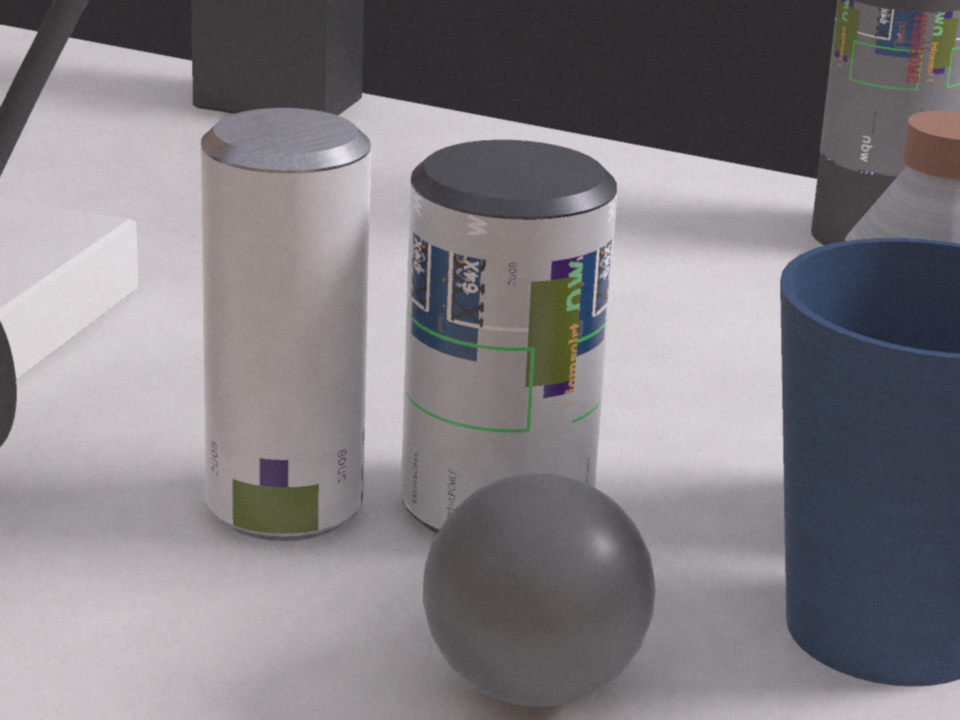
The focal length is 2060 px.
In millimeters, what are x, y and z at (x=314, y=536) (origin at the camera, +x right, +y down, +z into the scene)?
(-55, 58, 679)

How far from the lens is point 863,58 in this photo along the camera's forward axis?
0.902 meters

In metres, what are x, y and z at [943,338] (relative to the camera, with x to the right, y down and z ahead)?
(0.144, -0.007, 0.641)

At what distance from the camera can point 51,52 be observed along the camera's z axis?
2.634 ft

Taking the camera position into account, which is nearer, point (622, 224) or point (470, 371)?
point (470, 371)

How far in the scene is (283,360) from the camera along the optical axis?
64.6 centimetres

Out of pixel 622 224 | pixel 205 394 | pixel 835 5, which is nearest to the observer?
pixel 205 394

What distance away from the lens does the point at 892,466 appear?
1.891 feet

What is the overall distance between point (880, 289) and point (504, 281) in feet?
0.382

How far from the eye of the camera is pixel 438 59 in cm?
147.7

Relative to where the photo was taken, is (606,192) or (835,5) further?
(835,5)

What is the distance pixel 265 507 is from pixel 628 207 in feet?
1.199

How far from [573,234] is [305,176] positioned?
0.276ft

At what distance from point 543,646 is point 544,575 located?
0.064 feet

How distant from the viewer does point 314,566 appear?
0.663 metres

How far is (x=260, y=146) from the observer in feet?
2.055

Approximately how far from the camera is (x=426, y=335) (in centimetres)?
65.6
